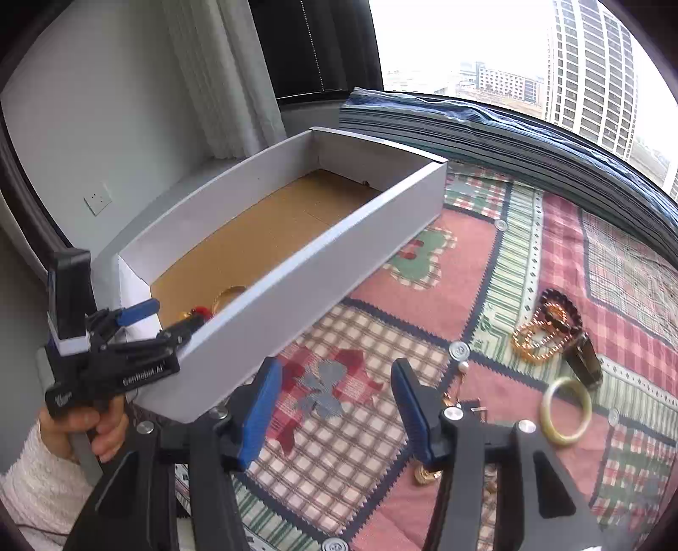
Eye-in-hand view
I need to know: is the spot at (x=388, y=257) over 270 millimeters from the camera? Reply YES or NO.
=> YES
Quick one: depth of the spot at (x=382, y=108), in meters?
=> approximately 0.515 meters
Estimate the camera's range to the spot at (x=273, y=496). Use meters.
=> approximately 0.187 meters
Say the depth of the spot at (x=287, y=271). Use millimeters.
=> approximately 233 millimeters
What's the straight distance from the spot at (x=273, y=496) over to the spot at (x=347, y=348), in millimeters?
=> approximately 179 millimeters
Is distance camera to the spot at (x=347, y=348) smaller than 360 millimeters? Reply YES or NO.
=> YES
